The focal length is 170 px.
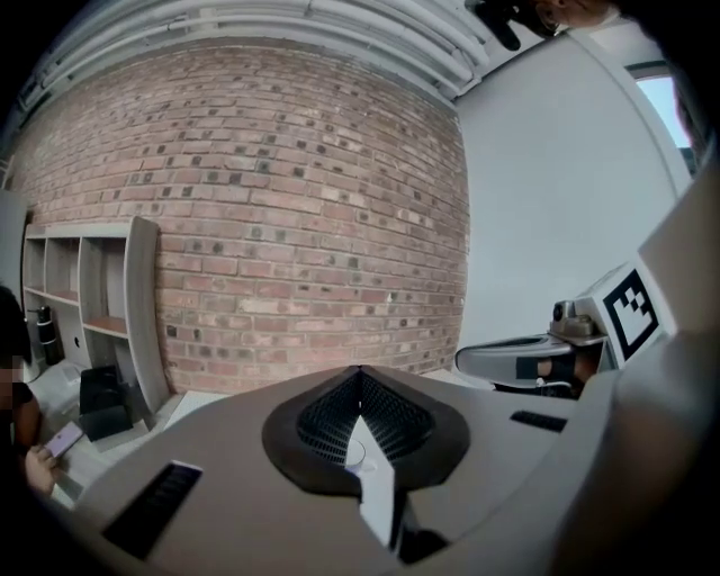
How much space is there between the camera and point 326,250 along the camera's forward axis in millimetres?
565

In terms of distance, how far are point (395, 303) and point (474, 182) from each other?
911mm

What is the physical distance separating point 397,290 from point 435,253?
11.09 inches

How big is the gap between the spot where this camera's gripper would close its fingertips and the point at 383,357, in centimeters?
64.3

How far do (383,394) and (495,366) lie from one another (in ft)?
0.337

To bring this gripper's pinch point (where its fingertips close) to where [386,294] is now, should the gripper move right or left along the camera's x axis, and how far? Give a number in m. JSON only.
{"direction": "right", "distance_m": 0.099}

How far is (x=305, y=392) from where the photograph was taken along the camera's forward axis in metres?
0.076

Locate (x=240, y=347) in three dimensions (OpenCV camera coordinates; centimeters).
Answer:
(-39.1, 19.8, 47.5)

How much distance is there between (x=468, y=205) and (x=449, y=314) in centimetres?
66.1

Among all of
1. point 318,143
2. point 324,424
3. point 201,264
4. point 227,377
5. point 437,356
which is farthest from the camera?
point 437,356

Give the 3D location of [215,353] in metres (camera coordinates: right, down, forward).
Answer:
(-0.475, 0.222, 0.442)

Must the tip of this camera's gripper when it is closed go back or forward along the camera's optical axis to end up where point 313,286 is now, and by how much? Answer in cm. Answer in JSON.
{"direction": "forward", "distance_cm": 44.6}

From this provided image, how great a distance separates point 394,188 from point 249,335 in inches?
30.76

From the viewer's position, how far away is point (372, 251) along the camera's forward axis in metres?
0.634

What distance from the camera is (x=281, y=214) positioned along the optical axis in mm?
495

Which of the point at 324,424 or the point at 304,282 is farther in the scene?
the point at 304,282

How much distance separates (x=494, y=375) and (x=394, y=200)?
0.695m

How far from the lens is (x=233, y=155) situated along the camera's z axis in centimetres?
40.5

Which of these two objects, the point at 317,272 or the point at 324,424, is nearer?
the point at 324,424

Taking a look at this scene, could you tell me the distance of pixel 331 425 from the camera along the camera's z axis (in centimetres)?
7.5

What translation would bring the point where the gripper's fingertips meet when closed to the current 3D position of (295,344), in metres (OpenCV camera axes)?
(-0.228, 0.147, 0.438)

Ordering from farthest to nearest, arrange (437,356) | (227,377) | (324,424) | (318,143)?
(437,356), (318,143), (227,377), (324,424)

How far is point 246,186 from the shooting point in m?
0.440

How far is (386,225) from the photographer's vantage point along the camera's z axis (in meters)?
0.649

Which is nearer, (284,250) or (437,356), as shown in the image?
(284,250)

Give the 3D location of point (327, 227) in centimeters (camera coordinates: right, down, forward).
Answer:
(-10.8, -20.1, 55.8)

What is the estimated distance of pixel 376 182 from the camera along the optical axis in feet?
2.024
